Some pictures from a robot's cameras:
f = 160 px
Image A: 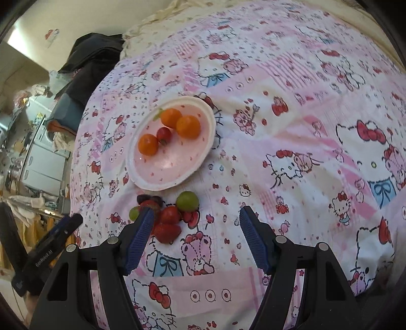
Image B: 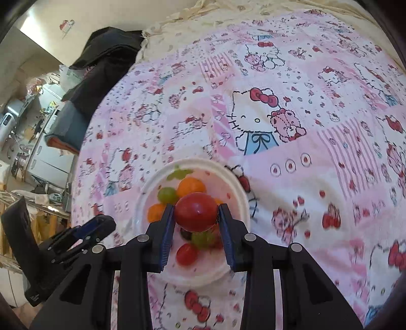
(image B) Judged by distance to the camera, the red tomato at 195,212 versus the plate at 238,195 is closer.
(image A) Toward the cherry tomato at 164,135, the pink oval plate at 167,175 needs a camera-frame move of 0.011 meters left, 0.076 meters up and 0.013 meters forward.
